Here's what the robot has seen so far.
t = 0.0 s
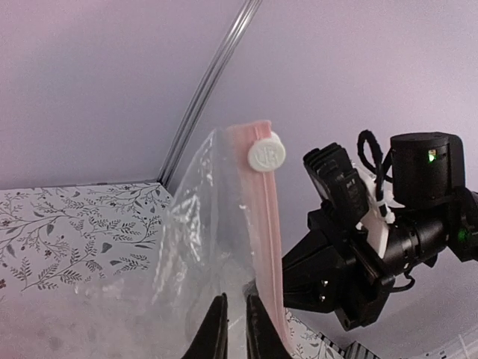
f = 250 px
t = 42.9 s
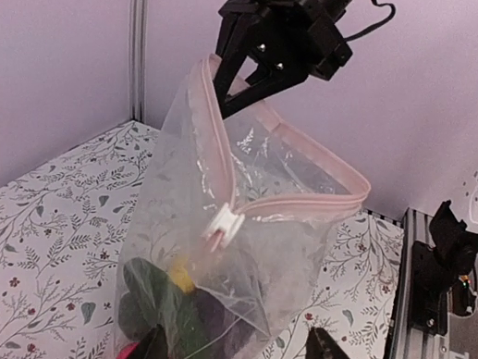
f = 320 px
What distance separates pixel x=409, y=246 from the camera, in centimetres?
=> 52.4
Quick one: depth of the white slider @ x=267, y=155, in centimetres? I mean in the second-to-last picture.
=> 9.9
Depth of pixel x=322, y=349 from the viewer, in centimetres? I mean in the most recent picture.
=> 7.6
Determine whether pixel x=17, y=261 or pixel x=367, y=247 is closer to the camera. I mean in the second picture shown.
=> pixel x=17, y=261
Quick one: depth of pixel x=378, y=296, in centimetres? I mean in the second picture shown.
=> 42.3
